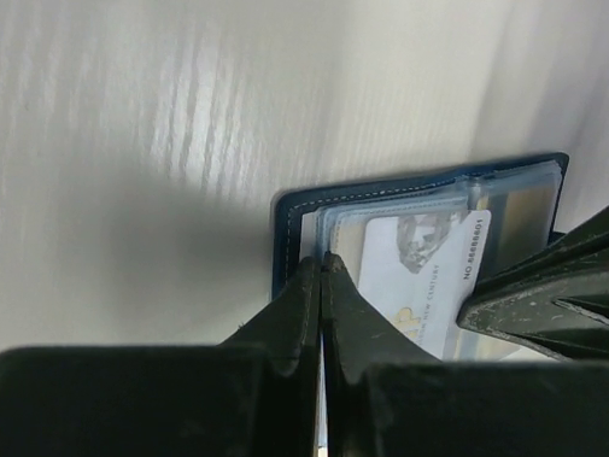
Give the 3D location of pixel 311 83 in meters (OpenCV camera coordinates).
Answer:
(0.002, -0.041, 0.133)

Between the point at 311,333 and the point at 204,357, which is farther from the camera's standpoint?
the point at 311,333

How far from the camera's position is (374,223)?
0.16 meters

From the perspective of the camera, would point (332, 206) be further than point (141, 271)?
Yes

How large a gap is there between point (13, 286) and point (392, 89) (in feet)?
0.39

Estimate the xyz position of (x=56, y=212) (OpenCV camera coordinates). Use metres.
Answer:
(-0.056, -0.004, 0.107)

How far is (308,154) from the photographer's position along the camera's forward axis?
14.0 centimetres

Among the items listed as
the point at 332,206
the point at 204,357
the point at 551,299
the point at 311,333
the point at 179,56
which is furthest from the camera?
the point at 551,299

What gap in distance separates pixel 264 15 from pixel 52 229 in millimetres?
73

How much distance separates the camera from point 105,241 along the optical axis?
11.6cm

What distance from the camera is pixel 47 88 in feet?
0.32

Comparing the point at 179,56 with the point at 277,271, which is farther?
the point at 277,271

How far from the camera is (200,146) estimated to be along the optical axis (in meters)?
0.12

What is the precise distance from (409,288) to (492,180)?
0.06 meters

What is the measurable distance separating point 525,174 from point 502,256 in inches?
1.43

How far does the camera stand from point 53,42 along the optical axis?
96 mm

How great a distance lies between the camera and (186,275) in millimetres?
131

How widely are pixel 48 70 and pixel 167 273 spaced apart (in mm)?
57

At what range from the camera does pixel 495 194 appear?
0.18m

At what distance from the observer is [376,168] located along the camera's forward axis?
15.8 cm

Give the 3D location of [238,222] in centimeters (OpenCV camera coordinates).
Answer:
(-1.9, -0.2, 13.5)

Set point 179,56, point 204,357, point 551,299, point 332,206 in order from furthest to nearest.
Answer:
1. point 551,299
2. point 332,206
3. point 179,56
4. point 204,357

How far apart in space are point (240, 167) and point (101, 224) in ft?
0.12
